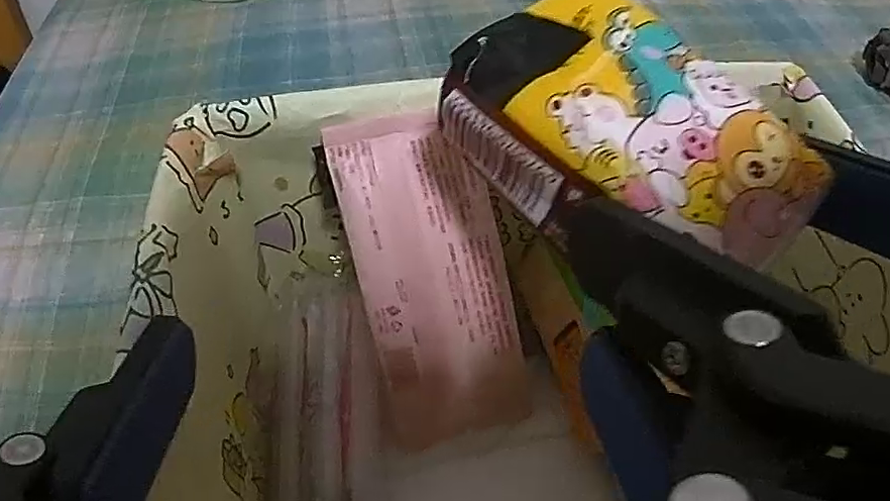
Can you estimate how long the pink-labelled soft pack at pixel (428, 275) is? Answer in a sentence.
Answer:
The longest measurement of the pink-labelled soft pack at pixel (428, 275) is around 0.088 metres.
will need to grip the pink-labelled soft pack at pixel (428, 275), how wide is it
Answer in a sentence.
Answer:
From the image, the width of the pink-labelled soft pack at pixel (428, 275) is estimated at 0.037 metres.
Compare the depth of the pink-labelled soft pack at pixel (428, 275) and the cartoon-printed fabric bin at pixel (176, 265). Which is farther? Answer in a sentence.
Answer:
Between the pink-labelled soft pack at pixel (428, 275) and the cartoon-printed fabric bin at pixel (176, 265), the greater distance from the camera belongs to the pink-labelled soft pack.
